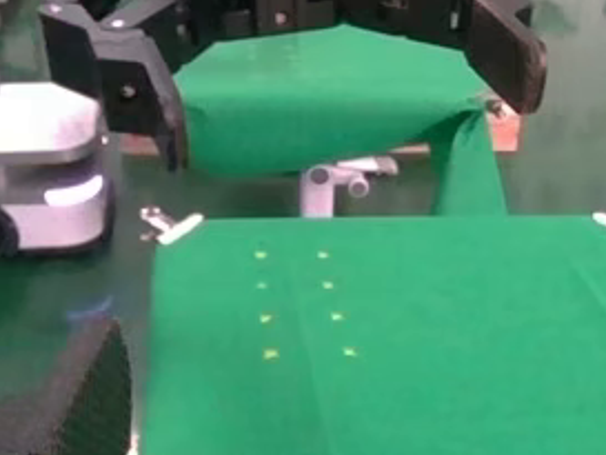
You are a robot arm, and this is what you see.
In three-dimensional space, how far apart are the worktop @ (x=427, y=411) and pixel (x=569, y=72)? Reply in plain English. Answer: About 2.60 m apart.
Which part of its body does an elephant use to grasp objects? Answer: An elephant uses its trunk to grasp objects.
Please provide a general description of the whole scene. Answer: The photograph looks past black gripper parts towards a flat surface covered in green cloth, which bears two columns of small yellowish marks. Behind it is another surface draped in green cloth, and a white and grey machine stands on the dark green floor to the left.
closest to cam between pixel (x=9, y=271) and pixel (x=600, y=49)? Reply in plain English. Answer: Pixel (x=9, y=271) is closest.
In this image, is pixel (x=329, y=94) over 1 m away from the camera? True or false? Answer: True.
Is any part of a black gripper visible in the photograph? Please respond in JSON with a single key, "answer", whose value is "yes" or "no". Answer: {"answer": "yes"}
Compared to the worktop @ (x=427, y=411), how much farther from the lens is pixel (x=125, y=220)? Reply in plain English. Answer: Something like 1.39 m.
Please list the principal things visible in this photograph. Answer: Black gripper parts, green cloth-covered surfaces, metal clips, small yellow marks, a white and grey machine
